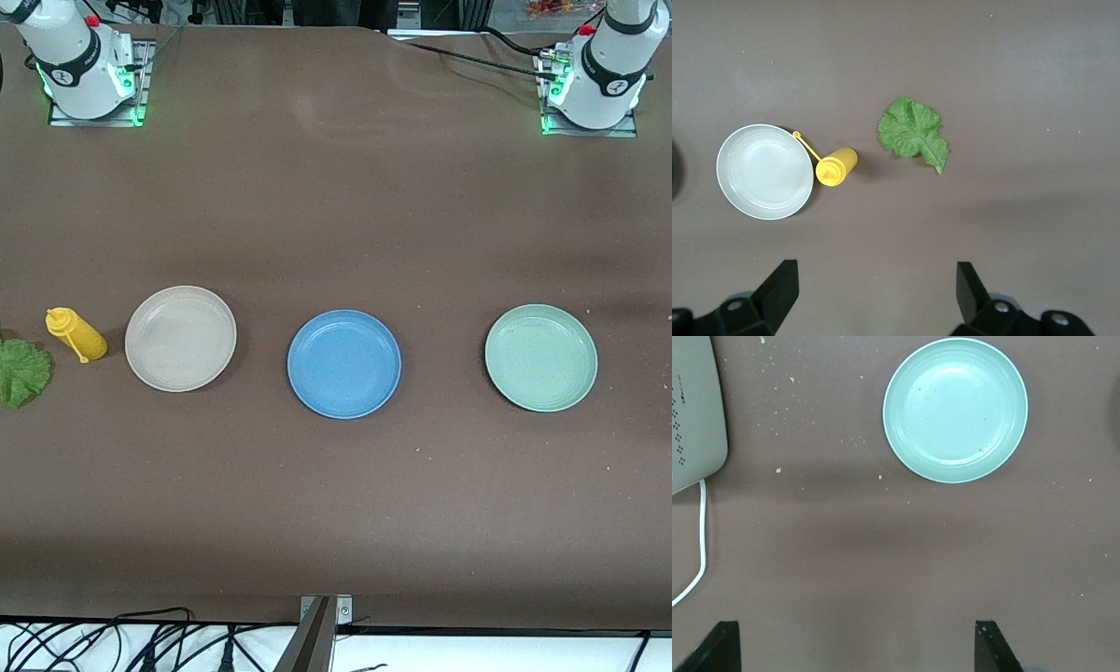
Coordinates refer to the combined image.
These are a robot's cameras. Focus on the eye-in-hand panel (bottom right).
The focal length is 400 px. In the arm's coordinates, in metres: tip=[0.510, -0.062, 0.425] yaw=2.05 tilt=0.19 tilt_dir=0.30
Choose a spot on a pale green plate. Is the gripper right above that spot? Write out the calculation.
Pale green plate: at (955, 410)
Spot straight below the gripper: (886, 439)
Error right in the picture ≈ 0.096 m
Error up in the picture ≈ 0.040 m
Picture right, in the arm's axes = (cos(yaw), sin(yaw)) = (cos(2.05), sin(2.05)) = (-0.461, 0.887)
Picture up, in the arm's axes = (-sin(yaw), cos(yaw)) = (-0.887, -0.461)
Move = error right * picture right + error up * picture up = 0.096 * (-0.461, 0.887) + 0.040 * (-0.887, -0.461) = (-0.080, 0.067) m
Target = tip + move = (0.510, -0.062) + (-0.080, 0.067) = (0.430, 0.005) m
Length of the move = sqrt((-0.080)^2 + 0.067^2) = 0.104 m
Lined up (within 0.02 m)? 0.104 >= 0.02, so no
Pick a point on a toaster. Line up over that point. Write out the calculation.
Toaster: at (681, 391)
Spot straight below the gripper: (886, 439)
Error right in the picture ≈ -0.227 m
Error up in the picture ≈ 0.079 m
Picture right, in the arm's axes = (cos(yaw), sin(yaw)) = (cos(2.05), sin(2.05)) = (-0.461, 0.887)
Picture up, in the arm's axes = (-sin(yaw), cos(yaw)) = (-0.887, -0.461)
Move = error right * picture right + error up * picture up = -0.227 * (-0.461, 0.887) + 0.079 * (-0.887, -0.461) = (0.035, -0.238) m
Target = tip + move = (0.510, -0.062) + (0.035, -0.238) = (0.545, -0.300) m
Length of the move = sqrt(0.035^2 + (-0.238)^2) = 0.241 m
Already lined up (within 0.02 m)? 0.241 >= 0.02, so no
